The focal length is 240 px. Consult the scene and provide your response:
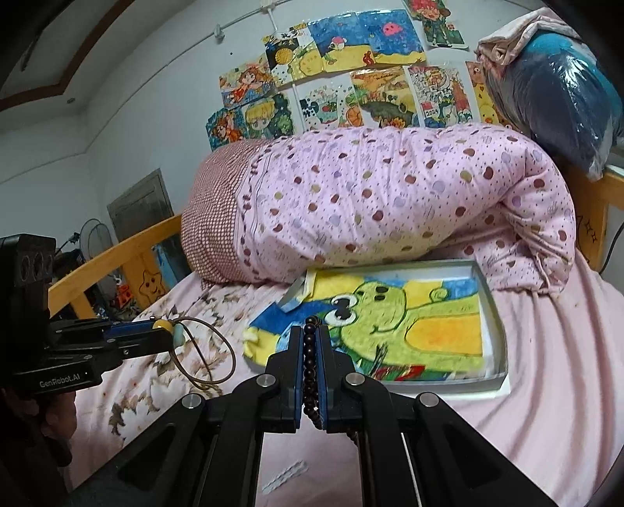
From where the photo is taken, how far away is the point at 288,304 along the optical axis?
1.454 ft

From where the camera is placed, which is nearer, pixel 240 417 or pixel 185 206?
pixel 240 417

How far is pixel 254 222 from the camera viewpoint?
478 millimetres

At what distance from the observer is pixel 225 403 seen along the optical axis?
0.224 feet

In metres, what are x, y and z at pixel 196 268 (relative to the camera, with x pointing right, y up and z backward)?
(-0.299, 0.010, -0.595)

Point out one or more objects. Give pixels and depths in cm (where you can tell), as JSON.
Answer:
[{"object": "white tray", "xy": [493, 312], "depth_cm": 25.1}, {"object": "brown cord necklace", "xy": [211, 351]}, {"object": "frog drawing", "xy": [390, 328], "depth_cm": 33.7}]

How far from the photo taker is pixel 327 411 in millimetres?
67

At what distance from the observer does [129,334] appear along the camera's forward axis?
0.444ft

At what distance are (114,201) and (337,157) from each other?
2.092 metres

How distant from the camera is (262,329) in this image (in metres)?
0.377

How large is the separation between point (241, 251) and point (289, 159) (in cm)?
23.7

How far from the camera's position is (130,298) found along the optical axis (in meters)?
1.800

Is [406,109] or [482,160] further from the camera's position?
[406,109]

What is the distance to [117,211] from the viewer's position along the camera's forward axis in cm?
156.0

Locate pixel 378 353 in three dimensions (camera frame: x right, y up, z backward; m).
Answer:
(0.095, -0.111, -0.301)

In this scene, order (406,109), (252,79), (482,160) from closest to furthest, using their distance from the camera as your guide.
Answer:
(482,160), (406,109), (252,79)

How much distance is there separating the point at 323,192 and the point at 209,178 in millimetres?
362

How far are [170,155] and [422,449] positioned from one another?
1674 millimetres
